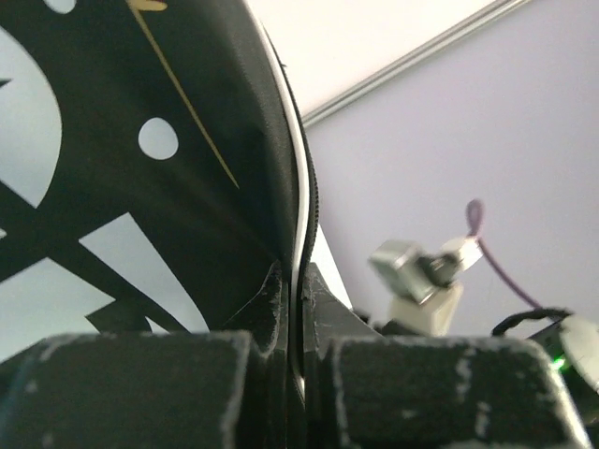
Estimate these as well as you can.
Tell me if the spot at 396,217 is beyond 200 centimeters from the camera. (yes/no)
no

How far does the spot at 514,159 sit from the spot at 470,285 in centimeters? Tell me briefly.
Best guess: 30.0 centimeters.

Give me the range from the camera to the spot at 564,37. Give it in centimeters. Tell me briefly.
Looks like 80.7 centimeters.

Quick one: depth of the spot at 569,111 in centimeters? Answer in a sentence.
The depth is 77.9 centimeters.

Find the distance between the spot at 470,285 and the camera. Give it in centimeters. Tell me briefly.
80.1 centimeters.

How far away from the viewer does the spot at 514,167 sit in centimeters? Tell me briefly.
Depth: 80.5 centimeters.

